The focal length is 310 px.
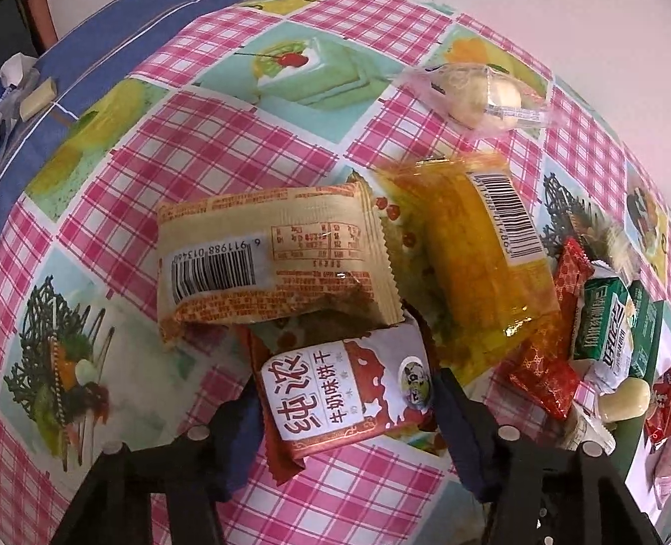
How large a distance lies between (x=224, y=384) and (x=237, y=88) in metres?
0.176

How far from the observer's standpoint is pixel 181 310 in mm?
99

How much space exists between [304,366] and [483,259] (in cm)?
8.1

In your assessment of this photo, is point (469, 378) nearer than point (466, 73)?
Yes

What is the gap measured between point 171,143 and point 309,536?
0.220 m

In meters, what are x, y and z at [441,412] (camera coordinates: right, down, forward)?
(0.036, 0.048, 0.093)

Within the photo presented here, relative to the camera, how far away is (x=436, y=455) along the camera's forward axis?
0.407 ft

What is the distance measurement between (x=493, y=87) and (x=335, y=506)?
24.9 centimetres

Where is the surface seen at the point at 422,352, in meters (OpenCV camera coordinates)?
(0.033, 0.030, 0.111)

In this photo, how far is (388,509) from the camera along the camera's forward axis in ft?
0.370

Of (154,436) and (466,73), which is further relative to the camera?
(466,73)

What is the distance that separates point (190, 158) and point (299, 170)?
6.2cm

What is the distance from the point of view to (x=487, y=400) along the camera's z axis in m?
0.135

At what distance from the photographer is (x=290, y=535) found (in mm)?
103

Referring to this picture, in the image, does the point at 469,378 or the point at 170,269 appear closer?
the point at 170,269

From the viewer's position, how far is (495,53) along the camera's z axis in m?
0.224

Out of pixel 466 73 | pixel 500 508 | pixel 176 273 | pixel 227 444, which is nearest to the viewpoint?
pixel 500 508

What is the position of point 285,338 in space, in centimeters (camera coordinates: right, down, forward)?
(-2.2, 2.8, 13.0)

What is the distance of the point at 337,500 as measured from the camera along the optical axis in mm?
112

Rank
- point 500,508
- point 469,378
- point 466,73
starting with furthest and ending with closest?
point 466,73
point 469,378
point 500,508

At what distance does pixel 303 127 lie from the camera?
0.165 metres

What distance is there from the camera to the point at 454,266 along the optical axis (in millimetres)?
123

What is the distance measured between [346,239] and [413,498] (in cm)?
12.6
